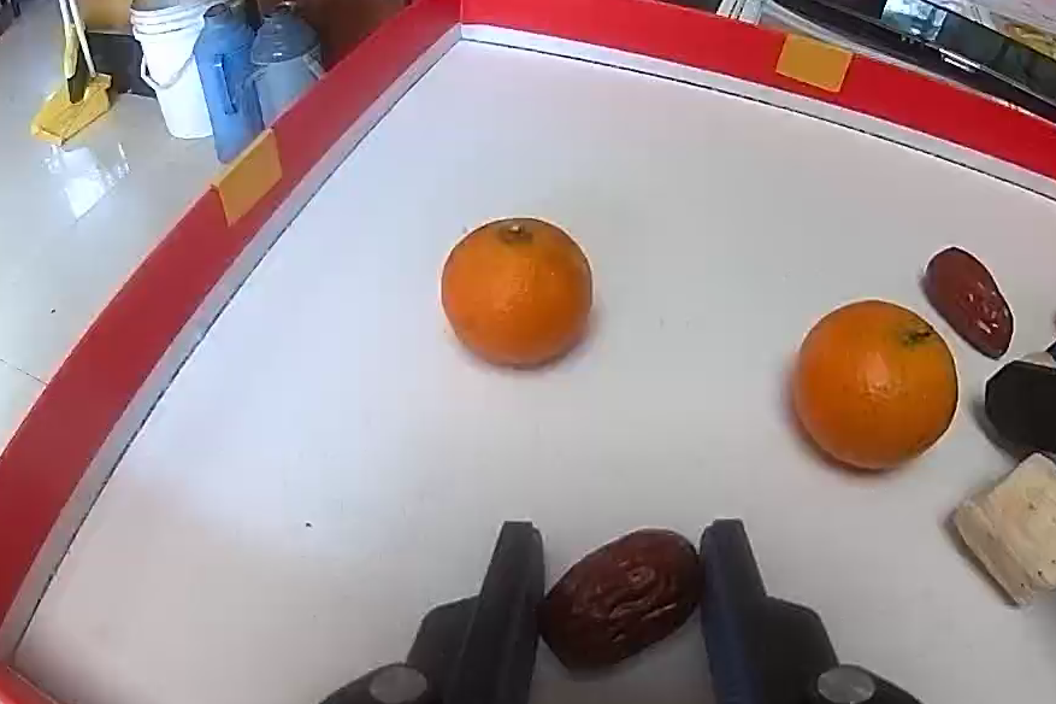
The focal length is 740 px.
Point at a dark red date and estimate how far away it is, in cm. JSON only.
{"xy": [620, 597], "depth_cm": 11.2}
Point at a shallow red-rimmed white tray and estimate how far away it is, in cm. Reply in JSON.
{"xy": [341, 163], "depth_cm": 20.3}
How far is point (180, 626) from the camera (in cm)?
11.2
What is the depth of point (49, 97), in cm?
177.1
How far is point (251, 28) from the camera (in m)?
1.456
